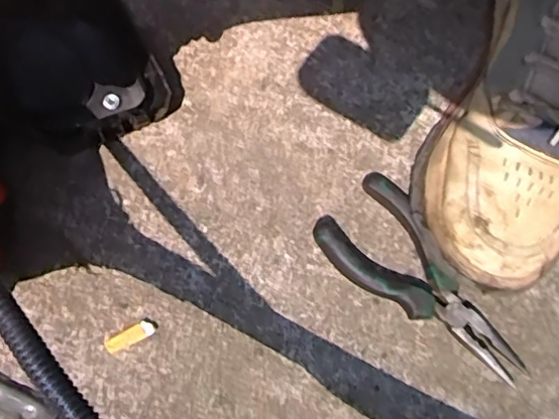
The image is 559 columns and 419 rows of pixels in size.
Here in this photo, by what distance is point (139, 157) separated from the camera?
0.400 metres

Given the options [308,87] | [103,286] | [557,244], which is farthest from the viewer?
[308,87]

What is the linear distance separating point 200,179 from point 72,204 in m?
0.088

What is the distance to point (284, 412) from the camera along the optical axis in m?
0.358

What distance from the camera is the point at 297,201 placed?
39.2cm

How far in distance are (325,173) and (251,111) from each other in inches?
2.76

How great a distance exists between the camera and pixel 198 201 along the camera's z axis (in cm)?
39.2

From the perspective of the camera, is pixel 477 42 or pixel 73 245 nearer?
pixel 73 245

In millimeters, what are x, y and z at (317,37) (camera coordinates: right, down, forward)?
(28, -127, 426)

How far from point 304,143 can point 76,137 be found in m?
0.152

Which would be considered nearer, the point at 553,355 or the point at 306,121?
the point at 553,355

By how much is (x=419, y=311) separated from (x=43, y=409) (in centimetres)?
22.2

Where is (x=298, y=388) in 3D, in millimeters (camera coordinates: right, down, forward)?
(12, 112, 360)

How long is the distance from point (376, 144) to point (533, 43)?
0.386ft

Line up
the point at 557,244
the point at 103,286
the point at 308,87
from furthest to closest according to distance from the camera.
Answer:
1. the point at 308,87
2. the point at 103,286
3. the point at 557,244

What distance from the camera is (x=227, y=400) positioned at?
14.12 inches

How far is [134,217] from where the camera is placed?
15.27 inches

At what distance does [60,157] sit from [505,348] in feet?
1.041

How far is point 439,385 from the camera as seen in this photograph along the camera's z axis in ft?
1.179

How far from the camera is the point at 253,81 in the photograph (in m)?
0.416

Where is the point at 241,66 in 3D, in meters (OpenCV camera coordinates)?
(-0.028, -0.104, 0.418)

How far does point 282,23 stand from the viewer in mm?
429

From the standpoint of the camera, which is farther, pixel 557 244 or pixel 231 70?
pixel 231 70
